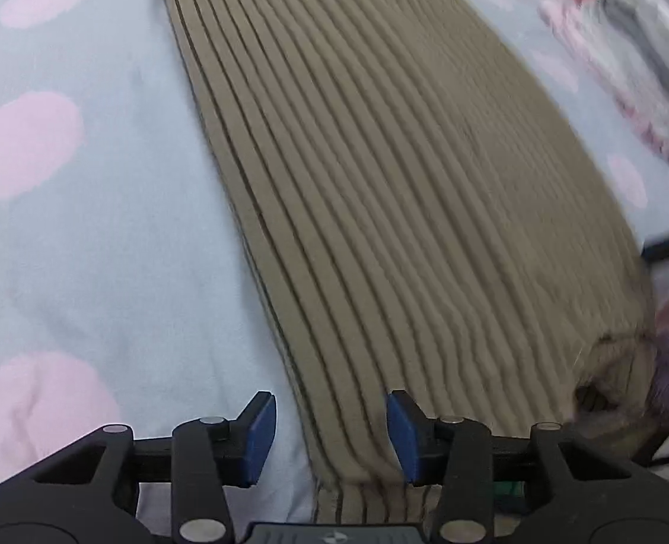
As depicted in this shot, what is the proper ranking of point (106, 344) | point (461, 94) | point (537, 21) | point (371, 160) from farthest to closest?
point (537, 21) → point (461, 94) → point (371, 160) → point (106, 344)

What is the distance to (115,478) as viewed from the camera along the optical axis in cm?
7.0

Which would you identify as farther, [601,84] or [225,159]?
[601,84]

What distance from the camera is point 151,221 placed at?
0.175 meters

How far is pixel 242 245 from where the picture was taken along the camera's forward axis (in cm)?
18.3

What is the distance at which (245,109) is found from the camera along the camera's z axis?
21.3 centimetres

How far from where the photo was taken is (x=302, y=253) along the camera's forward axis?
0.188m

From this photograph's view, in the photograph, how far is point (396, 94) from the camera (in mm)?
250

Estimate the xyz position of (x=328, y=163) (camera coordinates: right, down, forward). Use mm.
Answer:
(-3, -54, 214)

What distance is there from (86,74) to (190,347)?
16.7 cm

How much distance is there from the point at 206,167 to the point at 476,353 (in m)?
0.153

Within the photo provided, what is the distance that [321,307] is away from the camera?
178 millimetres

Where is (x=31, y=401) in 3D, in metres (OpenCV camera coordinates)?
(-0.110, 0.046, 0.128)

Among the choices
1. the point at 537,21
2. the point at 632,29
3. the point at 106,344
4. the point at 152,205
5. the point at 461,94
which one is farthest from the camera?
the point at 537,21

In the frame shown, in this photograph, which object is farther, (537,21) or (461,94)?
(537,21)

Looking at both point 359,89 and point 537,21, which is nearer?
point 359,89

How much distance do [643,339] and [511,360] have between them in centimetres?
15.4

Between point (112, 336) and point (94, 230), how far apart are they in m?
0.047

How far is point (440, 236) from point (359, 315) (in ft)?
0.219

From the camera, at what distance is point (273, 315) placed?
0.173 m

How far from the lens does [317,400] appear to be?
161 millimetres

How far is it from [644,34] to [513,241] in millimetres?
393

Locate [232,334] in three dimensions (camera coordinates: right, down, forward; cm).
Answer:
(-3.9, 2.4, 16.6)
